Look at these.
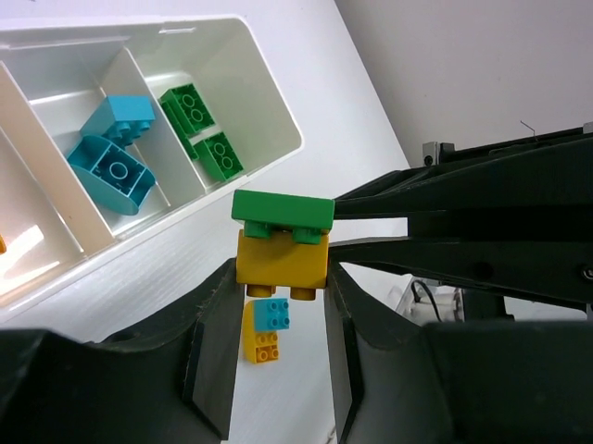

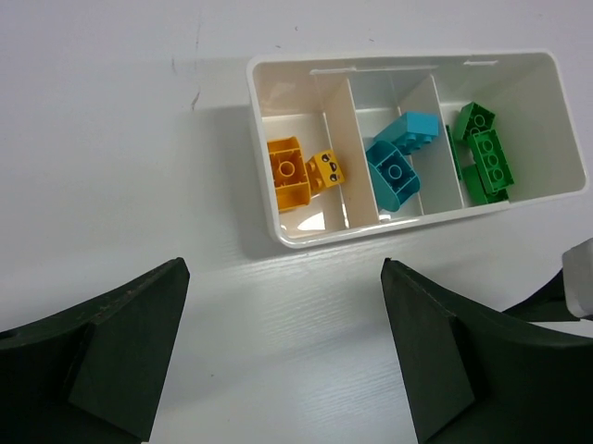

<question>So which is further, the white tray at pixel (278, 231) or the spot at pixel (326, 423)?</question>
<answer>the spot at pixel (326, 423)</answer>
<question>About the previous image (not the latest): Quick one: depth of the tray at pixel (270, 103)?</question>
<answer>37 cm</answer>
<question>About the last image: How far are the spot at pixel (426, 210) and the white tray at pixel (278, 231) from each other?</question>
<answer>19 cm</answer>
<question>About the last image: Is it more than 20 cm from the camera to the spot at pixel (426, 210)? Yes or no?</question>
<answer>yes</answer>
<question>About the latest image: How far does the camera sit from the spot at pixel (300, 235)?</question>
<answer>34 cm</answer>
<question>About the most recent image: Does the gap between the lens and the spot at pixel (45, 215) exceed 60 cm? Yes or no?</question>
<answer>no</answer>
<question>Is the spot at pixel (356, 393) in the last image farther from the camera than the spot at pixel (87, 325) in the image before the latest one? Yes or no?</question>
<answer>yes</answer>
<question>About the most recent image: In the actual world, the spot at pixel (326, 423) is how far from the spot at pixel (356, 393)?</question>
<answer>4 cm</answer>
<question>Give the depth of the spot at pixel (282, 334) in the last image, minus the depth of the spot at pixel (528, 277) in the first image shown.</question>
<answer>20 cm</answer>
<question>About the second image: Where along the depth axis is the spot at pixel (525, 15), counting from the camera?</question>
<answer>47 cm</answer>
